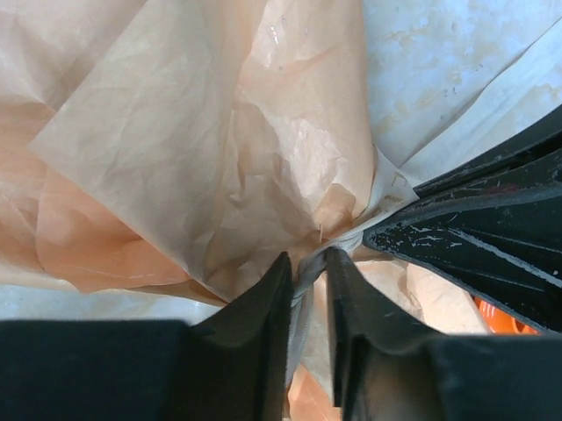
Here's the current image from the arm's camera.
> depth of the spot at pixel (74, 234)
15.3 cm
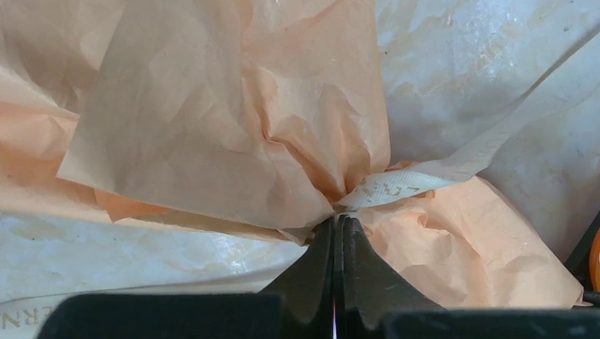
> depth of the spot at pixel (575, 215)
23.0 cm
